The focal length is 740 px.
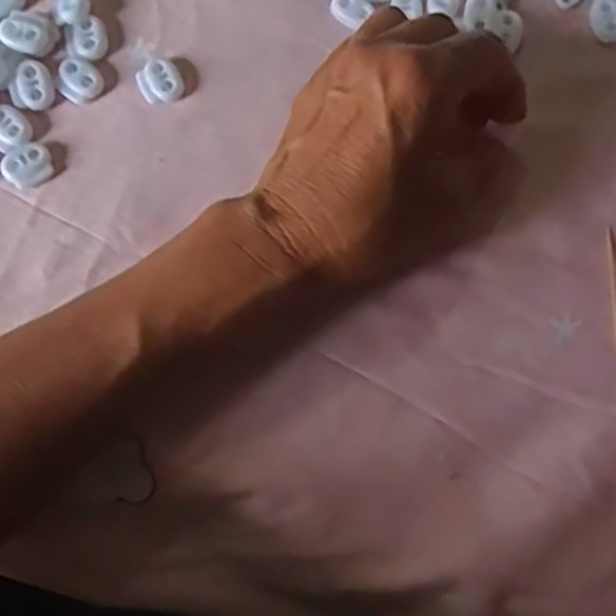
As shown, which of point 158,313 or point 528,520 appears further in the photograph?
point 528,520

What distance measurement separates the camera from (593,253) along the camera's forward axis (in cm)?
33.6

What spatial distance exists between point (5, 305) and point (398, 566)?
206 millimetres

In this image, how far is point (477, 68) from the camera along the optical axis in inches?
11.35

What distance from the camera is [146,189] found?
35.1 cm

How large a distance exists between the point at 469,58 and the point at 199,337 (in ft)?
0.479

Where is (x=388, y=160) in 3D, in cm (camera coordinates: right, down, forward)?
(3.1, -5.3, 27.6)

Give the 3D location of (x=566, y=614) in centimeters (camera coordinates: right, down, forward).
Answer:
(10.8, 12.8, 29.5)

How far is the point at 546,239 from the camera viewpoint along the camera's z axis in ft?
1.115

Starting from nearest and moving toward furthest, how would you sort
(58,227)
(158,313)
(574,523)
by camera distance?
(158,313)
(574,523)
(58,227)

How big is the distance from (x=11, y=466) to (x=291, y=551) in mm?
118

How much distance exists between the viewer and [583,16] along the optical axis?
1.205ft

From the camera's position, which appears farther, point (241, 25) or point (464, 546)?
point (241, 25)

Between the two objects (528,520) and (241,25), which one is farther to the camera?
(241,25)

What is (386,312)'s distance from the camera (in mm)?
330

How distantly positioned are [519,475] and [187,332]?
0.151 meters

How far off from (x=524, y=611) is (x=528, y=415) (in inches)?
3.22

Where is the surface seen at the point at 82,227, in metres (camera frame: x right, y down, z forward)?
(-0.101, -0.035, 0.348)

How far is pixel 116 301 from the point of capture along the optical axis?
28.1 centimetres

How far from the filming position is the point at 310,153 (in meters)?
0.289

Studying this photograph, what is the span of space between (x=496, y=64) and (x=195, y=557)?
24.4 centimetres

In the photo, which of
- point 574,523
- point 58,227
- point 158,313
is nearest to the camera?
point 158,313

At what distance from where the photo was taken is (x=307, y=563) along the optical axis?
0.314m
